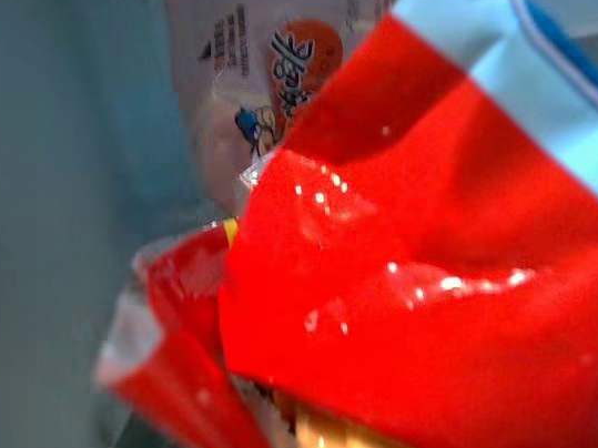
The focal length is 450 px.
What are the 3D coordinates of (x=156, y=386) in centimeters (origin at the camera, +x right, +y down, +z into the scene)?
(-2.4, 2.8, 7.9)

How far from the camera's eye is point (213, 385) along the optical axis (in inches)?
3.27

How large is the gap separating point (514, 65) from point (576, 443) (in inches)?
2.90

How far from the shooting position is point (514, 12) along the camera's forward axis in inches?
3.59

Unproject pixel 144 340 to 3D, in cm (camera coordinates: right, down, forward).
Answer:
(-2.8, 2.1, 8.3)

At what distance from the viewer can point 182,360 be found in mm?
83

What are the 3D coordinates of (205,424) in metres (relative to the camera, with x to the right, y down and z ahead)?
(-0.016, 0.034, 0.079)

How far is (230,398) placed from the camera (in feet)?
0.27

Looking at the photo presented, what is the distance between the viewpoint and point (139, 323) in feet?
0.28

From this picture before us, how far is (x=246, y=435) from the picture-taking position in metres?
0.08

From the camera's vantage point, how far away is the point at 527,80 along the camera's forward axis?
91 mm

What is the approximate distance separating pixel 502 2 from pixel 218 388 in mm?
96

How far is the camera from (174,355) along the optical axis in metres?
0.08

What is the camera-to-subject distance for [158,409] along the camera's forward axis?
0.08 m
